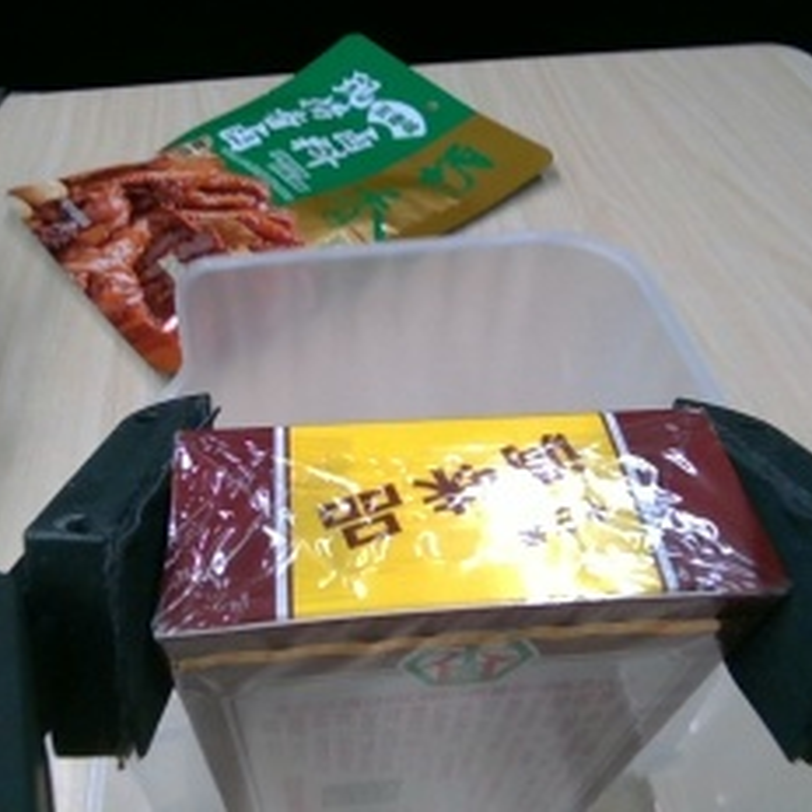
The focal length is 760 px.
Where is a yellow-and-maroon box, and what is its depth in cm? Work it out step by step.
Location: (463, 589)
Endpoints: (155, 629), (774, 601)
Size in the image = sqrt((774 - 155)^2 + (629 - 601)^2) = 620 px
Real size: about 5.9 cm
Distance = focal length * real size / size in the image = 760 * 5.9 / 620 = 7.2 cm
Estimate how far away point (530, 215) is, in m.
0.373
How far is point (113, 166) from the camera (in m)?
0.397
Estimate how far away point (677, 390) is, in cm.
18.7
